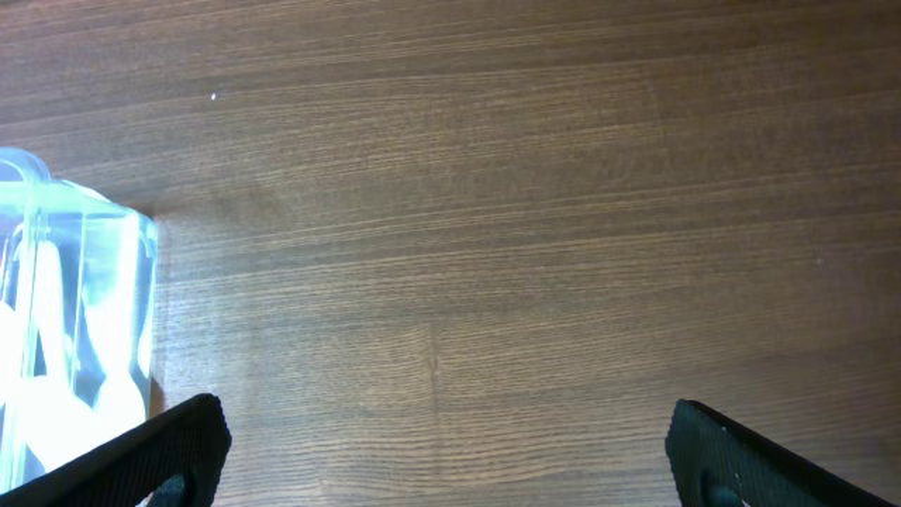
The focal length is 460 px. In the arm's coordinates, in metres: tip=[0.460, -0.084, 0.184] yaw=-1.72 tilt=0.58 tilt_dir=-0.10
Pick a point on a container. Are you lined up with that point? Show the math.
Container: at (76, 240)
Spot straight below the gripper: (457, 354)
Error right in the image ≈ -0.260 m
Error up in the image ≈ 0.073 m
Image right, in the arm's axes = (cos(yaw), sin(yaw)) = (cos(-1.72), sin(-1.72)) = (-0.149, -0.989)
Image up, in the arm's axes = (-sin(yaw), cos(yaw)) = (0.989, -0.149)
Move = error right · image right + error up · image up = -0.260 · (-0.149, -0.989) + 0.073 · (0.989, -0.149) = (0.111, 0.246) m
Goal = tip + move = (0.460, -0.084) + (0.111, 0.246) = (0.571, 0.162) m
Distance to move = √(0.111² + 0.246²) = 0.270 m
Lined up (within 0.02 m)? 0.270 ≥ 0.02, so no
